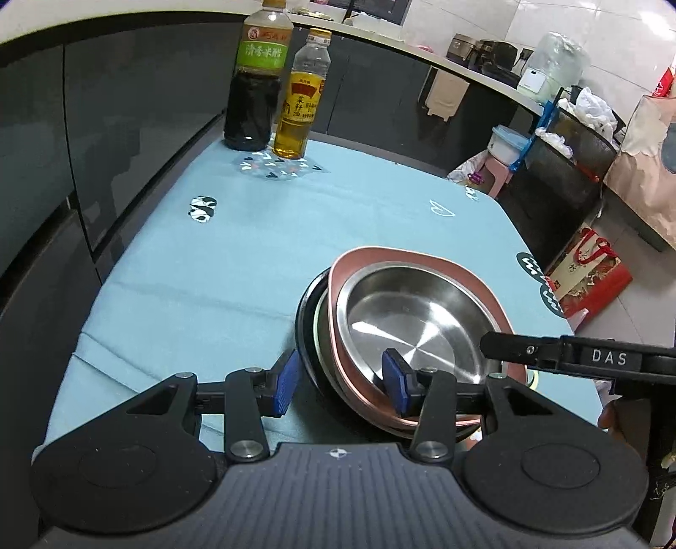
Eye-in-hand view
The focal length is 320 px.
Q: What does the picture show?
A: A robot gripper with blue-tipped fingers faces a stack of nested bowls on a cloth-covered table, with two bottles farther back in a kitchen-like room.
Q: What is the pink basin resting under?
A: The pink basin is under a shiny metal bowl that is nested inside it.
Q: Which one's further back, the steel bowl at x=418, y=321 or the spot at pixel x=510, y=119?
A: The farther one is the spot at pixel x=510, y=119.
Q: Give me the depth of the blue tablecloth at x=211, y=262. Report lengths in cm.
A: The camera is 29.2 cm from the blue tablecloth at x=211, y=262.
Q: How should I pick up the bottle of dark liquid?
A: Grip it firmly around the body and keep it upright so it doesn't tip or spill.
